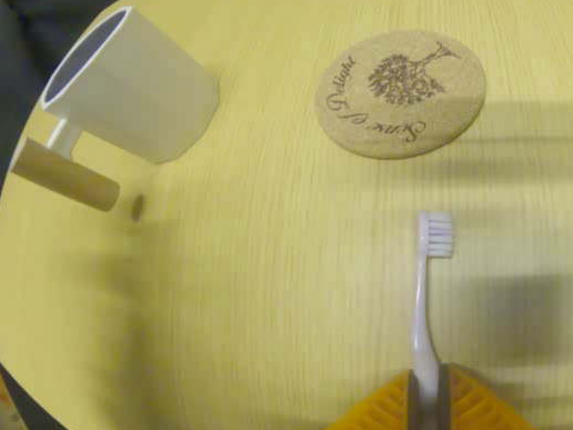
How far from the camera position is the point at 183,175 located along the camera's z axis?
0.274m

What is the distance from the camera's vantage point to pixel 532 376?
12.8cm

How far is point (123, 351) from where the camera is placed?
266mm

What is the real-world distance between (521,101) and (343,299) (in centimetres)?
16.3

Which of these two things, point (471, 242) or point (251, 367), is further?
point (251, 367)

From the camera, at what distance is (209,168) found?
26.2 centimetres

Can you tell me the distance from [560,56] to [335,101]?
0.489 ft

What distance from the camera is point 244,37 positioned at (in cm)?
30.7

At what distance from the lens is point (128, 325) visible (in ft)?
0.880

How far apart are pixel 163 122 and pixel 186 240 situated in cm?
9.6

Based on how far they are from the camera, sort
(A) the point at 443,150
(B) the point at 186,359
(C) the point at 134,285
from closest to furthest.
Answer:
(A) the point at 443,150
(B) the point at 186,359
(C) the point at 134,285

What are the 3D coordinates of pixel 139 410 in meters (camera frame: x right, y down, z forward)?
(-0.141, 0.168, 0.247)

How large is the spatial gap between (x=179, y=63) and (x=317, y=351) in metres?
0.232

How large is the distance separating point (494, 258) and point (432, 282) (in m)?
0.034

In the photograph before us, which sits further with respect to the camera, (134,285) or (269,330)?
(134,285)

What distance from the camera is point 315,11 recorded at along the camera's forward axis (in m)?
0.278

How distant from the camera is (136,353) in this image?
0.845 ft

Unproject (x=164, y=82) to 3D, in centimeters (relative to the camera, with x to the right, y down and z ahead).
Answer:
(-9.1, -10.2, 23.0)

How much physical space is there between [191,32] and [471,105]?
339 millimetres

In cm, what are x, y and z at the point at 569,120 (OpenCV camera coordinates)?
(14.9, -6.8, 15.4)

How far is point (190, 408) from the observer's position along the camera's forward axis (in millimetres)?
220

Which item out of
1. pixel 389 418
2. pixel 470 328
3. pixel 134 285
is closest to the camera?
pixel 389 418
